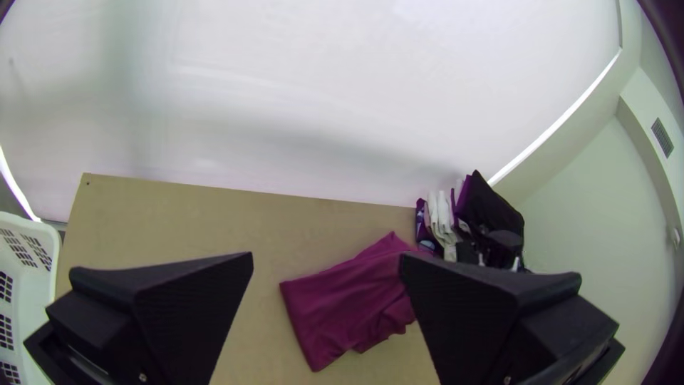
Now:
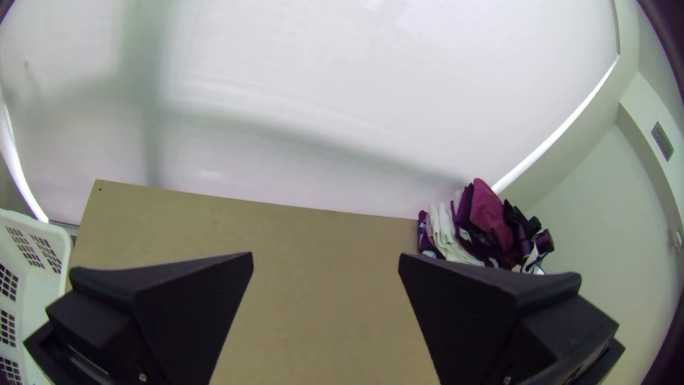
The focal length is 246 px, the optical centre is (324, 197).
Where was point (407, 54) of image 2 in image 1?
[405, 38]
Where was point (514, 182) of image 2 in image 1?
[512, 172]
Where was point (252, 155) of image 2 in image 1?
[244, 144]
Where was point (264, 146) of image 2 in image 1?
[256, 134]
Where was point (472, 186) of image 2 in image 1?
[471, 178]
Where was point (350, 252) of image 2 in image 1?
[346, 243]
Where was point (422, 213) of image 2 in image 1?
[421, 201]
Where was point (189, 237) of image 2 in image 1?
[179, 230]
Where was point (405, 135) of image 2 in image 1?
[403, 122]
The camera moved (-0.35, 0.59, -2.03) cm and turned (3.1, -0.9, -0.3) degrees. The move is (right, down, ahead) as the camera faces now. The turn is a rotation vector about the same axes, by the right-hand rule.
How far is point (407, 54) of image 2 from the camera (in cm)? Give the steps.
In image 1: (405, 38)
Lens distortion: too large to triangulate
Depth by eye ≈ 39.0 cm
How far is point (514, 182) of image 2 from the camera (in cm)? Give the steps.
In image 1: (512, 172)
Lens distortion: too large to triangulate
Depth by eye ≈ 93.8 cm
